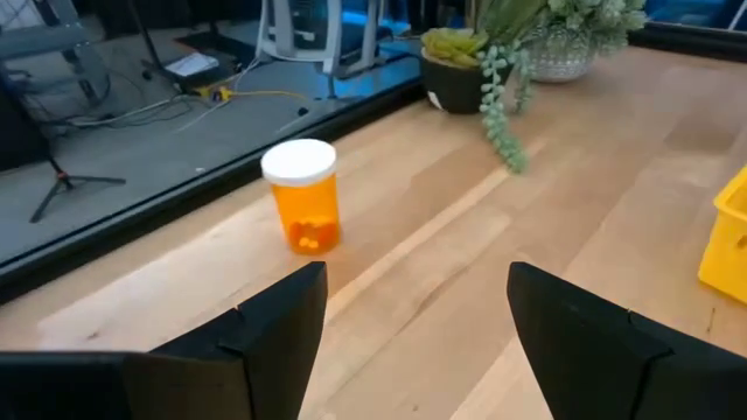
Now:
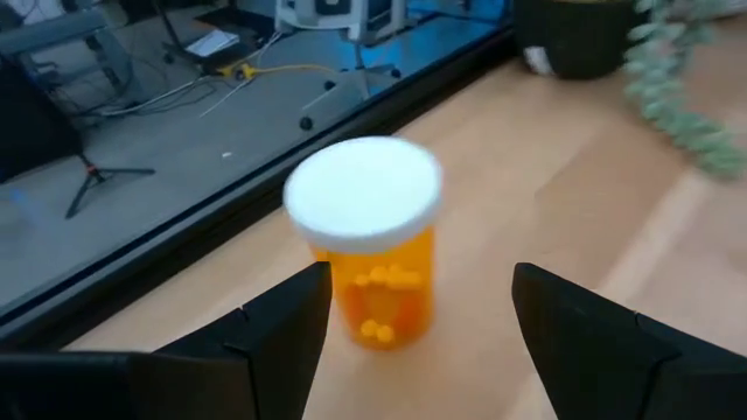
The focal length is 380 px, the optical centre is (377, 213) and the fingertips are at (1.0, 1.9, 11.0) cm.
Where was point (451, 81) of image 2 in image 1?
[379, 109]
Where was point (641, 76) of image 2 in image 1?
[488, 113]
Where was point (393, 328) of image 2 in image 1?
[318, 242]
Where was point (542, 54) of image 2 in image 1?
[435, 96]
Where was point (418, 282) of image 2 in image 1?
[332, 221]
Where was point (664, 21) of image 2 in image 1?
[497, 83]
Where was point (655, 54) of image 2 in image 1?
[493, 100]
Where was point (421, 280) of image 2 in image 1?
[333, 219]
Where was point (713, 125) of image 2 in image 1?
[518, 143]
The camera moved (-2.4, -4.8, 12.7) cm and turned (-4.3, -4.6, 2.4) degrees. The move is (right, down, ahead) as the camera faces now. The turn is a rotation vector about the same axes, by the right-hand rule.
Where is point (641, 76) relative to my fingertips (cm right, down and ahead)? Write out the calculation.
In image 1: (488, 113)
Lens distortion: small
Corrected for the turn = (488, 113) rotated by (4.3, 4.6, -2.4) degrees = (520, 73)
Shift in x = 520 − 641 = -121 px
Pixels from centre = 520 − 377 = 143 px
Depth = (focal length × move right − pixels from centre × move ahead) / shift = (380 × (-2.4) − 143 × 12.7) / (-121) = (-912 − 1816.1) / (-121) = -2728.1 / (-121) = 22.5 cm
Right of the camera ≈ 15.9 cm
Down from the camera ≈ -8.3 cm
From the fingertips = (right, down, depth) − fingertips = (15.9, -8.3, 22.5) − (1.0, 1.9, 11.0) = (14.9, -10.2, 11.5) cm
Would closing now pinch that exact spot? no
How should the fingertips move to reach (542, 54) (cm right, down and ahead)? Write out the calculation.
In image 1: (435, 96)
Lens distortion: small
Corrected for the turn = (435, 96) rotated by (4.3, 4.6, -2.4) degrees = (463, 59)
Shift in x = 463 − 542 = -79 px
Pixels from centre = 463 − 377 = 86 px
Depth = (focal length × move right − pixels from centre × move ahead) / shift = (380 × (-2.4) − 86 × 12.7) / (-79) = (-912 − 1092.2) / (-79) = -2004.2 / (-79) = 25.4 cm
Right of the camera ≈ 11.1 cm
Down from the camera ≈ -10.7 cm
From the fingertips = (right, down, depth) − fingertips = (11.1, -10.7, 25.4) − (1.0, 1.9, 11.0) = (10.1, -12.6, 14.4) cm
Would closing now pinch that exact spot? no
